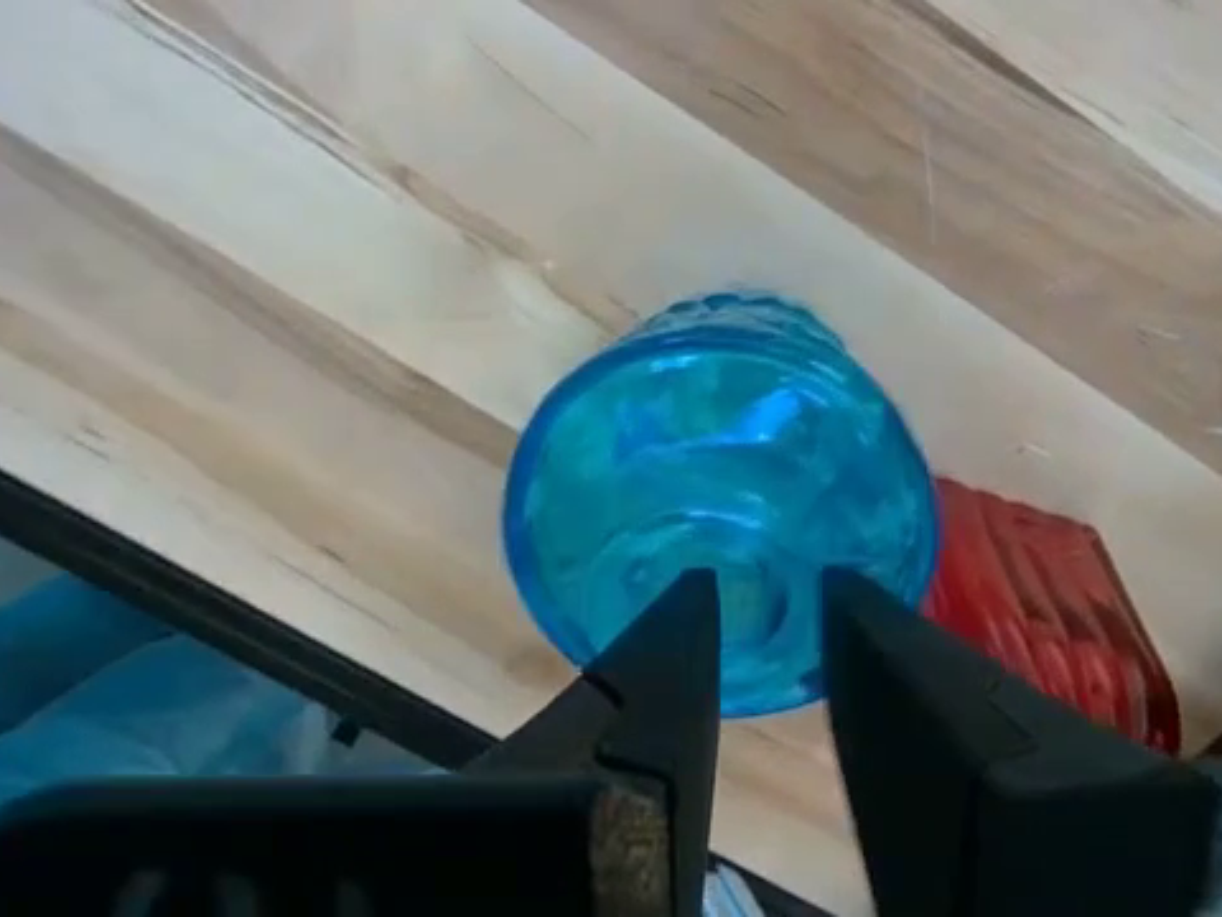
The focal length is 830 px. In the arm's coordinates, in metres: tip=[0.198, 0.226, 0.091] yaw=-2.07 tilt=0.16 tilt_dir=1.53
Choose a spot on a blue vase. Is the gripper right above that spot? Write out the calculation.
Blue vase: at (716, 454)
Spot straight below the gripper: (779, 566)
Gap right in the picture ≈ -0.010 m
Gap up in the picture ≈ 0.014 m
Picture right, in the arm's axes = (cos(yaw), sin(yaw)) = (cos(-2.07), sin(-2.07)) = (-0.479, -0.878)
Picture up, in the arm's axes = (-sin(yaw), cos(yaw)) = (0.878, -0.479)
Move = gap right * picture right + gap up * picture up = -0.010 * (-0.479, -0.878) + 0.014 * (0.878, -0.479) = (0.017, 0.002) m
Goal = tip + move = (0.198, 0.226) + (0.017, 0.002) = (0.215, 0.228) m
Distance to move = sqrt(0.017^2 + 0.002^2) = 0.017 m
Lined up (within 0.02 m)? 0.017 < 0.02, so yes
